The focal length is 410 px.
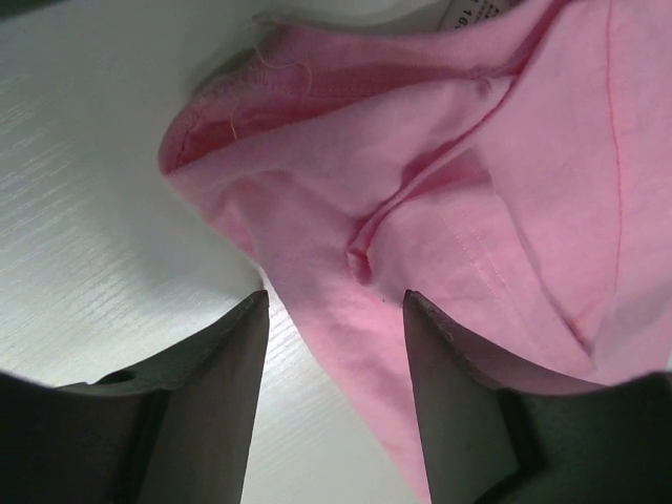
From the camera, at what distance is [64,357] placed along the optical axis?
128mm

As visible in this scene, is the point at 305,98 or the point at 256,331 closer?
the point at 305,98

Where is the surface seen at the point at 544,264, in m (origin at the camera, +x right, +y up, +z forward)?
(0.095, -0.005, 0.191)

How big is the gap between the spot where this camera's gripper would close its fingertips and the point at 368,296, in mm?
14

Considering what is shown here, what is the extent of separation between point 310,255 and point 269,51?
0.060 meters

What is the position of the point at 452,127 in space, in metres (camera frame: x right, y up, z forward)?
(0.035, 0.038, 0.128)

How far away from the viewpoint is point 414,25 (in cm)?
12.1

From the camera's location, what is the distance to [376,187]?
0.431 feet

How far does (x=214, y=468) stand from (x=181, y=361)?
0.081 feet

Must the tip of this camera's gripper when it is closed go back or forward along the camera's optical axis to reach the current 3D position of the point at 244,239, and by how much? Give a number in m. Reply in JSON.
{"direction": "back", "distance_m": 0.022}

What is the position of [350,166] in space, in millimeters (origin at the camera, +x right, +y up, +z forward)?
(4, 25, 122)

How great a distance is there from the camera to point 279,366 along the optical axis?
0.543ft

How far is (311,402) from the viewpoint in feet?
0.601

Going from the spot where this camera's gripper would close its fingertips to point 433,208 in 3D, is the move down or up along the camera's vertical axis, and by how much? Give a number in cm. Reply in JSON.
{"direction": "up", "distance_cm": 3.3}

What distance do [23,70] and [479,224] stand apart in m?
0.140

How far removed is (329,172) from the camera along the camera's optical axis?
121 millimetres

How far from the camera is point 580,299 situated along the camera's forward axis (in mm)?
218

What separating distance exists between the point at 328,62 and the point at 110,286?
89 mm

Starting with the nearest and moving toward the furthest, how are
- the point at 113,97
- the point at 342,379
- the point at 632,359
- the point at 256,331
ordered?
the point at 113,97, the point at 256,331, the point at 342,379, the point at 632,359

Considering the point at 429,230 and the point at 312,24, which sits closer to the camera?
the point at 312,24

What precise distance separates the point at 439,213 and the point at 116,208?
10.0cm

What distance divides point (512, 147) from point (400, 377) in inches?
4.34

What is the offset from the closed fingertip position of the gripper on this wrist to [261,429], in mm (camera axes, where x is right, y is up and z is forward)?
(-31, -59, 31)

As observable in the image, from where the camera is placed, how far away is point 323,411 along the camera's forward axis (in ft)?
0.622

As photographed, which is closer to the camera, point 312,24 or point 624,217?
point 312,24

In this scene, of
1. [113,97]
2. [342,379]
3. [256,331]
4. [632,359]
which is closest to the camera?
[113,97]

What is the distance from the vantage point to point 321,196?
4.98 inches
